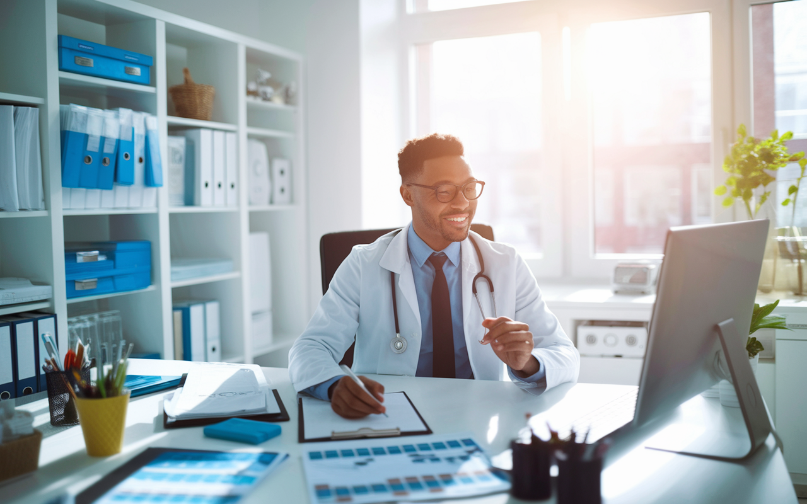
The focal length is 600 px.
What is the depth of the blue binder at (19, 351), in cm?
192.0
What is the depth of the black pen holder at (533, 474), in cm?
81.2
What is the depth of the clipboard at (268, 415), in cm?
114.0
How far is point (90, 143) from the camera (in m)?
2.064
